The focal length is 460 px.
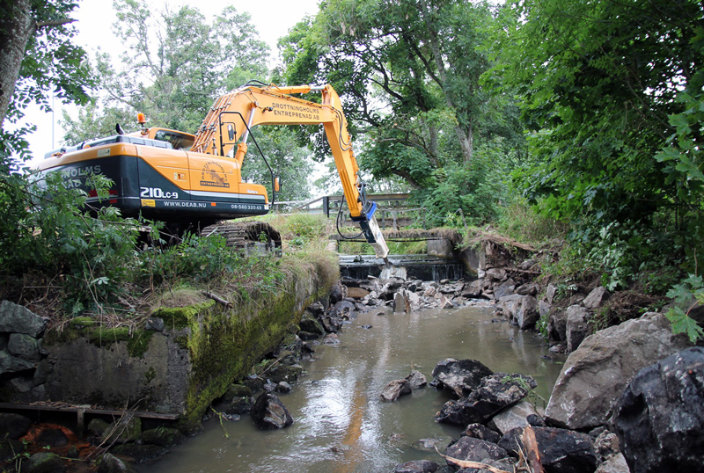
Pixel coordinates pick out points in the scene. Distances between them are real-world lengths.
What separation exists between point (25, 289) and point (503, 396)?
13.6ft

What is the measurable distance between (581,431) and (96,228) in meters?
4.24

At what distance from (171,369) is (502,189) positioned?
1454cm

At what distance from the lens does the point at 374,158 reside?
58.5 feet

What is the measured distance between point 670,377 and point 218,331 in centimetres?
339

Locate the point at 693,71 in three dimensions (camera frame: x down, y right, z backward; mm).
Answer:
(-1162, 2401, -3234)

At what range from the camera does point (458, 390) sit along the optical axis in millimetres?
4320

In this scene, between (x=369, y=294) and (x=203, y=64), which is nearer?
(x=369, y=294)

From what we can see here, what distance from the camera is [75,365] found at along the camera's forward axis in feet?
12.0

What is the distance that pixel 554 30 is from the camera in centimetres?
321

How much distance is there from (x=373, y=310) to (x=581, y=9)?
7.28 meters

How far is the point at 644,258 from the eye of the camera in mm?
4738

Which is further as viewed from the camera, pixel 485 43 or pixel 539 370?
pixel 539 370

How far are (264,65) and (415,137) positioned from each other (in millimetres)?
16036

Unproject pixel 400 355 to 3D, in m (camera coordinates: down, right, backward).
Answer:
(1.56, 0.64, -6.01)

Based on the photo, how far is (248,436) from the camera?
3721mm

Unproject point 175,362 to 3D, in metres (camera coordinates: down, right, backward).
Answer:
(0.98, -1.37, -3.57)

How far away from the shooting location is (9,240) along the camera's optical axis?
3.99 metres

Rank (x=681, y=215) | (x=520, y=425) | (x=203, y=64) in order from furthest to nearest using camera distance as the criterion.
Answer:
(x=203, y=64), (x=681, y=215), (x=520, y=425)

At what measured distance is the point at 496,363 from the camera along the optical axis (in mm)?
5441

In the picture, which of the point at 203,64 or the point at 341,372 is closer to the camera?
the point at 341,372

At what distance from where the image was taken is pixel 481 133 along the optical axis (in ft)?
71.2

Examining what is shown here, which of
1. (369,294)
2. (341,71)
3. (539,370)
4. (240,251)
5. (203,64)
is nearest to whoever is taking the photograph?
(539,370)
